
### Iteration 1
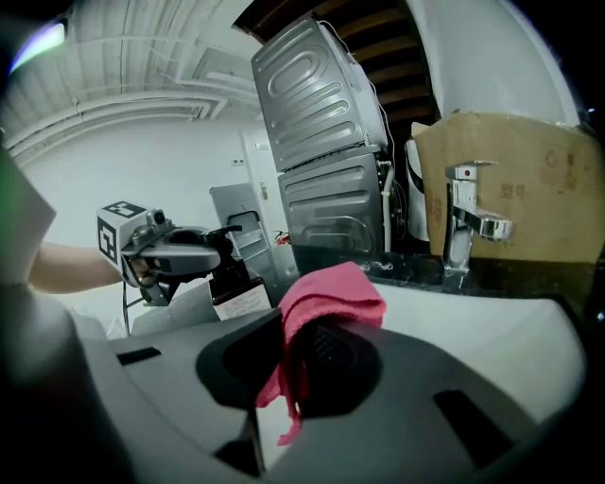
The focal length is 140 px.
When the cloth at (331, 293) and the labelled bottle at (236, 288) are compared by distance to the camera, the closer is the cloth.

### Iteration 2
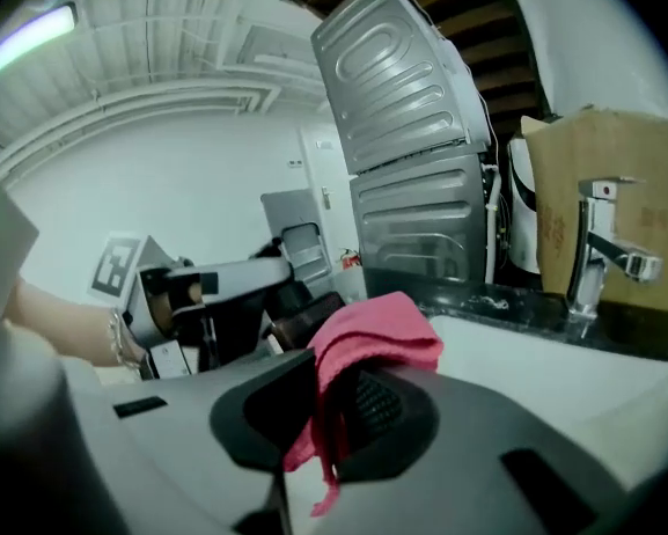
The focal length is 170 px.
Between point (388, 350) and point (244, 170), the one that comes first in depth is point (388, 350).
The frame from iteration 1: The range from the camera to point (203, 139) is 62.0 inches.

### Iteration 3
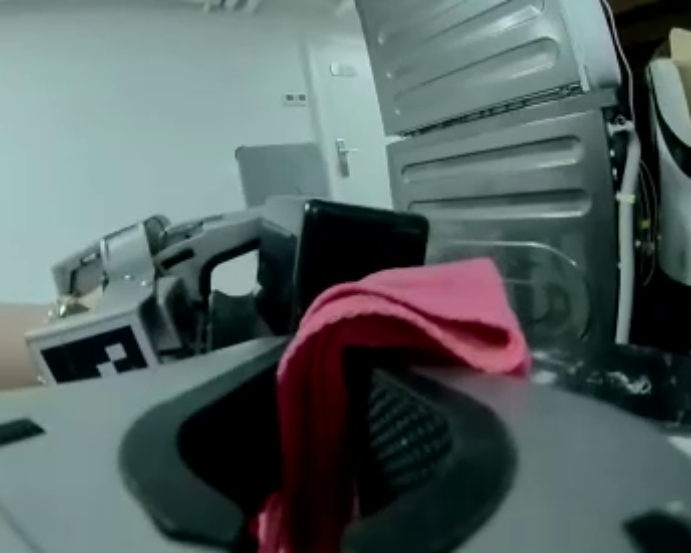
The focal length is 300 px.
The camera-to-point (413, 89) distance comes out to 23.8 inches.
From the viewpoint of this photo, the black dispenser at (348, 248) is 5.3 inches away.
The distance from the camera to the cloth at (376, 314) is 4.1 inches.
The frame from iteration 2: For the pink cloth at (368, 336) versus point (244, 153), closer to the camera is the pink cloth at (368, 336).
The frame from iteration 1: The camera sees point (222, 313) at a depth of 6.3 inches.

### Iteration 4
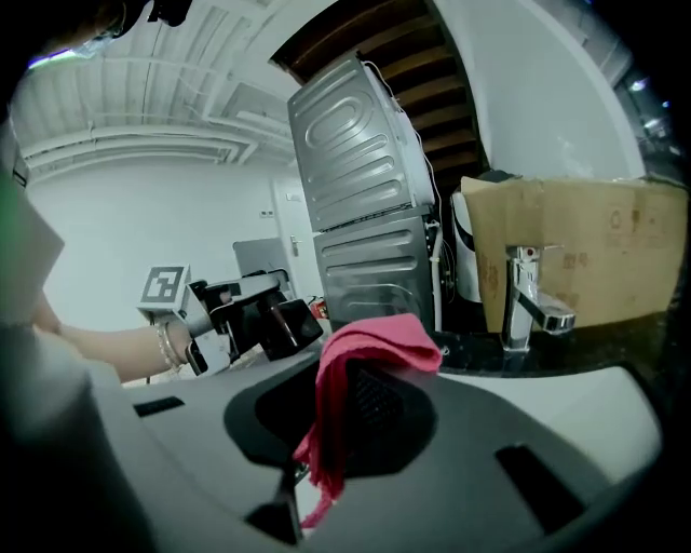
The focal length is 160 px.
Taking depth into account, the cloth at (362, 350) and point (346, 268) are 24.6 inches apart.
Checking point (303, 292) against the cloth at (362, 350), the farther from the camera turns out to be point (303, 292).
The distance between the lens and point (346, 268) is 28.1 inches.
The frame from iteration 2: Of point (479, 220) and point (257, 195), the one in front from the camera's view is point (479, 220).
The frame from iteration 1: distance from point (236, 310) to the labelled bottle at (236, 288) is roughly 1.2 inches
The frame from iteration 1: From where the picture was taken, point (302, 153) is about 23.4 inches away.
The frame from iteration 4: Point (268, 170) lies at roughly 85.0 inches from the camera.
